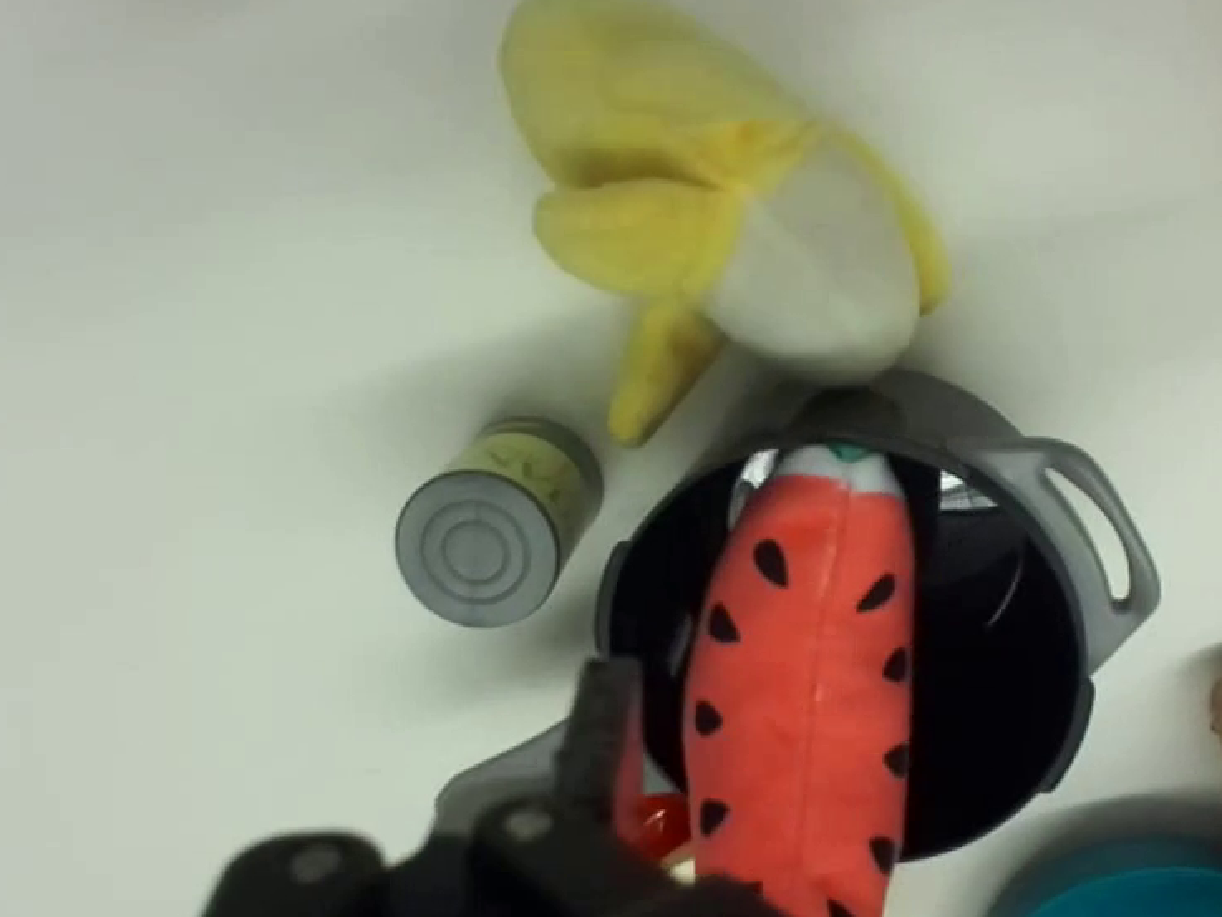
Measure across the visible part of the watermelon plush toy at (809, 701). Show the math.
Actual size ≈ 5.2 cm
Edges: (687, 691), (910, 710)
Apparent size = √((910 − 687)² + (710 − 691)²) = 224 px
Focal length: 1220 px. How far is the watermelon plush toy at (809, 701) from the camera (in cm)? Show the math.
Depth = focal length × actual size / apparent size = 1220 × 5.2 / 224 = 28.3 cm
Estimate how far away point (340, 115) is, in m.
0.341
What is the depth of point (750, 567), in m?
0.278
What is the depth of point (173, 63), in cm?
34.1
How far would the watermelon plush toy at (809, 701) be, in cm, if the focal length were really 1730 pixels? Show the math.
Depth = focal length × actual size / apparent size = 1730 × 5.2 / 224 = 40.2 cm
